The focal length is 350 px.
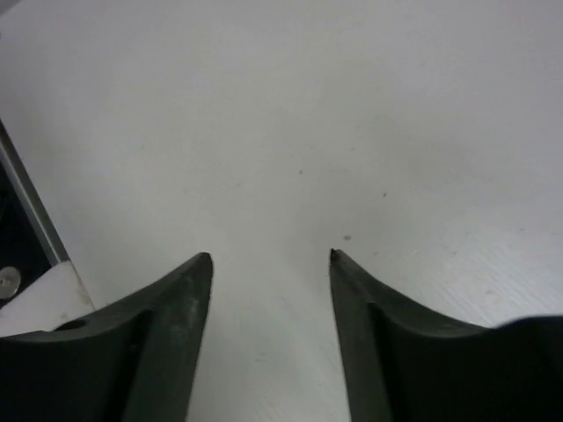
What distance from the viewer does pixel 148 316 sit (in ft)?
0.27

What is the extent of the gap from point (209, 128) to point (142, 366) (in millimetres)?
280

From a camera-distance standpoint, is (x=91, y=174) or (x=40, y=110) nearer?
(x=91, y=174)

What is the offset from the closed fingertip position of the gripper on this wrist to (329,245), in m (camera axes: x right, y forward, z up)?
(0.041, 0.124, -0.006)

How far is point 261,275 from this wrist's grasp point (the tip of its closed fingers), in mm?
132

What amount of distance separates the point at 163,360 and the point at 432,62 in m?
0.32

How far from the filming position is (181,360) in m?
0.10

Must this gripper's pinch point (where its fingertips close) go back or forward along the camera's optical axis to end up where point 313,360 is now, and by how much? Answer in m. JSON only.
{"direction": "forward", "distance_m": 0.102}

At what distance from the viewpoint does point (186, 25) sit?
0.38m

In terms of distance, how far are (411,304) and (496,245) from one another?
0.660 feet

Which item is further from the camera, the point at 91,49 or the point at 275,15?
the point at 91,49

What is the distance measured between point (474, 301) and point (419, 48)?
0.22 m

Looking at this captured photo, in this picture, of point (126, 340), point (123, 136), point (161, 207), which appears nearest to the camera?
point (126, 340)

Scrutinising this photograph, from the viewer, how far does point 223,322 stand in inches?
10.72

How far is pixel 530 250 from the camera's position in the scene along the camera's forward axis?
0.798ft

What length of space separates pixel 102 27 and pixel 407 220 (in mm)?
405

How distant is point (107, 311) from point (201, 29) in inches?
14.33

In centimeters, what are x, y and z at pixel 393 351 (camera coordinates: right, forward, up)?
(2.1, 6.4, -2.6)

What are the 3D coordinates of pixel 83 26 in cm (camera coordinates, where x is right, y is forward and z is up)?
(-24.0, 41.2, 22.4)

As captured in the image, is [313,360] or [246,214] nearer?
[313,360]

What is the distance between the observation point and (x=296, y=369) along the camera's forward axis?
0.25 meters

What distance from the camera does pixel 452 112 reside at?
0.937 ft

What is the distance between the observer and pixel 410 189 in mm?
274

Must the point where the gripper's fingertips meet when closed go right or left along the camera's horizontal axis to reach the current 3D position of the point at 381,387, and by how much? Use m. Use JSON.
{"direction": "right", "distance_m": 0.026}

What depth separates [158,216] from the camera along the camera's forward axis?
1.025 ft

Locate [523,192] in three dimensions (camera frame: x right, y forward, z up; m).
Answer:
(0.179, 0.256, 0.015)

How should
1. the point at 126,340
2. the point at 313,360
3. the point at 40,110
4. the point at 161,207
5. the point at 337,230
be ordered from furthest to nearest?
the point at 40,110 > the point at 161,207 > the point at 337,230 > the point at 313,360 > the point at 126,340
